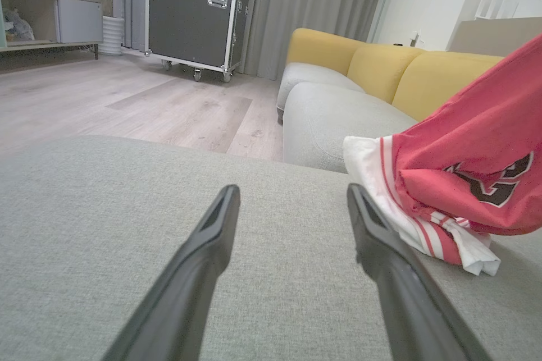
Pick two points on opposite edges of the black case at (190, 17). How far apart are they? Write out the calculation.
Physical size ≈ 71.7 cm
Edge pixels: (148, 17), (235, 19)
Apparent size = sqrt((235 - 148)^2 + (19 - 17)^2) = 87 px
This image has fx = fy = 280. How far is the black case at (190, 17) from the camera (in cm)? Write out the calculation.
Distance = focal length * physical size / apparent size = 280 * 71.7 / 87 = 230.8 cm
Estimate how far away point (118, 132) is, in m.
1.223
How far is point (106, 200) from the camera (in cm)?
26.7
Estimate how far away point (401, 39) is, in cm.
236.0
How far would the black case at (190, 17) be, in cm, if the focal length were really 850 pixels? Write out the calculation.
Distance = focal length * physical size / apparent size = 850 * 71.7 / 87 = 700.5 cm
